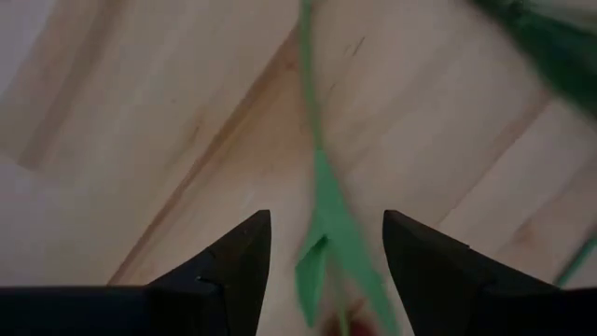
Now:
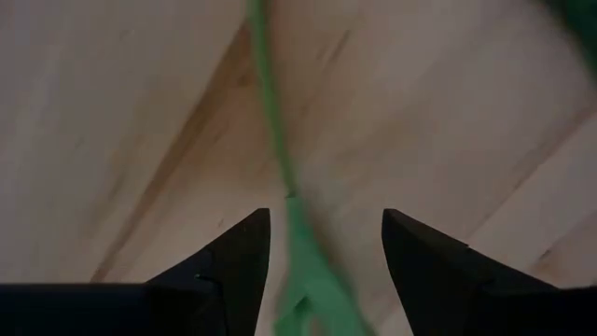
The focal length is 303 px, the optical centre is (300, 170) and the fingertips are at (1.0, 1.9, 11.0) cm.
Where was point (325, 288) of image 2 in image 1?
[342, 227]
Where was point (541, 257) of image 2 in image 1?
[519, 228]
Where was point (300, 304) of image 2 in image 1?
[319, 244]
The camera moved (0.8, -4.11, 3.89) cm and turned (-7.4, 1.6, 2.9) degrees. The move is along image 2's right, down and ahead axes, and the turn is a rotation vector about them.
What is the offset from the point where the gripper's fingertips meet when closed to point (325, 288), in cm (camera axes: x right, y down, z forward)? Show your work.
Match in image 1: (342, 227)
Lens distortion: small
Without the rotation = (342, 227) rotated by (7.4, -1.6, -2.9) degrees = (335, 185)
Disparity in y = 185 − 288 = -103 px
Pixels from centre = 185 − 170 = 15 px
Depth = (focal length × move down − pixels from centre × move ahead) ÷ disparity = (303 × (-4.11) − 15 × 3.89) ÷ (-103) = (-1245.33 − 58.35) ÷ (-103) = -1303.68 ÷ (-103) = 12.7 cm
Right of the camera = (x − centre x) × depth ÷ focal length = (325 − 300) × 12.7 ÷ 303 = 1.0 cm
Down from the camera = (y − centre y) × depth ÷ focal length = (288 − 170) × 12.7 ÷ 303 = 4.9 cm
From the fingertips = (right, down, depth) − fingertips = (1.0, 4.9, 12.7) − (1.0, 1.9, 11.0) = (0.0, 3.0, 1.7) cm
Would closing now pinch that exact spot? no
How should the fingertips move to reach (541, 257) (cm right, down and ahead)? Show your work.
Match in image 1: (519, 228)
Lens distortion: small
Without the rotation = (519, 228) rotated by (7.4, -1.6, -2.9) degrees = (505, 177)
Disparity in y = 177 − 257 = -80 px
Pixels from centre = 177 − 170 = 7 px
Depth = (focal length × move down − pixels from centre × move ahead) ÷ disparity = (303 × (-4.11) − 7 × 3.89) ÷ (-80) = (-1245.33 − 27.23) ÷ (-80) = -1272.56 ÷ (-80) = 15.9 cm
Right of the camera ≈ 12.8 cm
Down from the camera ≈ 4.6 cm
From the fingertips = (right, down, depth) − fingertips = (12.8, 4.6, 15.9) − (1.0, 1.9, 11.0) = (11.8, 2.7, 4.9) cm
Would closing now pinch that exact spot? no
